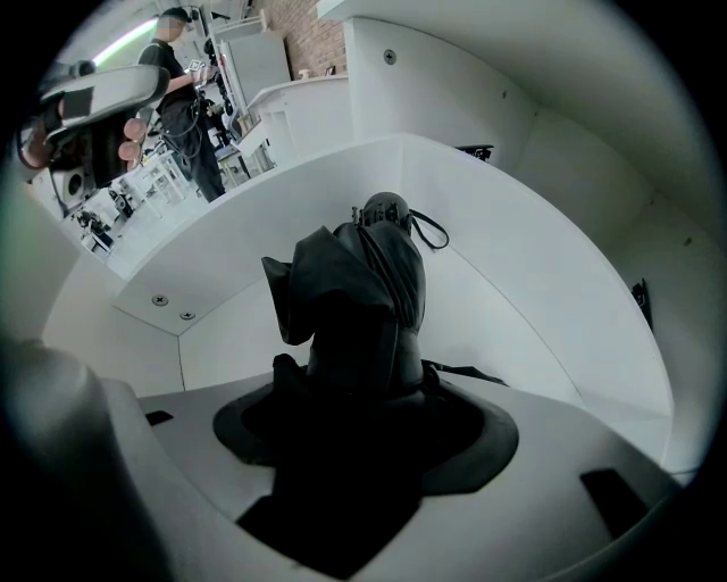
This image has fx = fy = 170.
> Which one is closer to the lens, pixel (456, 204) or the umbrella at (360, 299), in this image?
umbrella at (360, 299)
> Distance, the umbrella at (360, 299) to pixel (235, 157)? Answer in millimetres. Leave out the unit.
2078
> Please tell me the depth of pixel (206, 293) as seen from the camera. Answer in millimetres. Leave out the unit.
118
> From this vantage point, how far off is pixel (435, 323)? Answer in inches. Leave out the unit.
4.9
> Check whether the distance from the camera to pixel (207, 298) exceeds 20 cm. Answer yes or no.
No
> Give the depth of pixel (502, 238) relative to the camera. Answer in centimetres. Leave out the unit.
10.7
